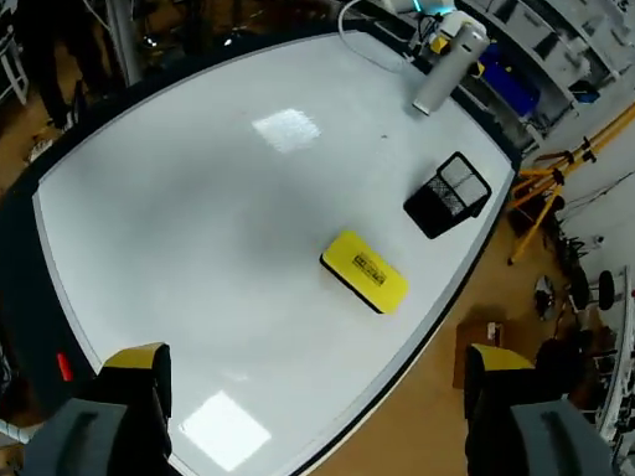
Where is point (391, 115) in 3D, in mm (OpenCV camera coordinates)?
(142, -235, 450)

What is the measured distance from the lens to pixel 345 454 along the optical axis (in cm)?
86.0

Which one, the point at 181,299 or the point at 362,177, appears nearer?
the point at 181,299

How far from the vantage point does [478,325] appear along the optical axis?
40.74 inches

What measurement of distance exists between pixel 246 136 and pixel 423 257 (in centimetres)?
31.7

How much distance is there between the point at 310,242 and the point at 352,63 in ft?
1.442

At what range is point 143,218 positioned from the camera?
28.8 cm

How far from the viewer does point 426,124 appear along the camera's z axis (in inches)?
18.45

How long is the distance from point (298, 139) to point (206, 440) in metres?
0.431

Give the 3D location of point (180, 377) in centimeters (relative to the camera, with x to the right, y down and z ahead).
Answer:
(-15.5, 15.8, 23.6)

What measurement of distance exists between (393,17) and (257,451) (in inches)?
99.60

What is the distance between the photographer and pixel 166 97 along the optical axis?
35.9 centimetres

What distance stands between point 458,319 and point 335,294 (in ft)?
3.923

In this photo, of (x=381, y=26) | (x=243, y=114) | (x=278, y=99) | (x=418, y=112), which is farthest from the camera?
(x=381, y=26)

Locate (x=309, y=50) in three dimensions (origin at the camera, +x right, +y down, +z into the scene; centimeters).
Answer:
(-1.8, -42.4, 48.0)

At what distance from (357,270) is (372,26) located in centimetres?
77.8

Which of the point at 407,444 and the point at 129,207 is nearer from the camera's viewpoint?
the point at 129,207

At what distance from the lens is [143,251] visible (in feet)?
0.901

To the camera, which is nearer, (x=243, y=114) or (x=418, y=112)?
(x=243, y=114)

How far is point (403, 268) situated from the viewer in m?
0.345

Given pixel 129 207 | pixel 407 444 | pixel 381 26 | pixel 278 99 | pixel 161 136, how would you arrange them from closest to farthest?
1. pixel 129 207
2. pixel 161 136
3. pixel 278 99
4. pixel 407 444
5. pixel 381 26

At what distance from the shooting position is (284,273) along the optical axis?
1.008 ft

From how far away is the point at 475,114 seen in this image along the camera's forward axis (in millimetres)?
546
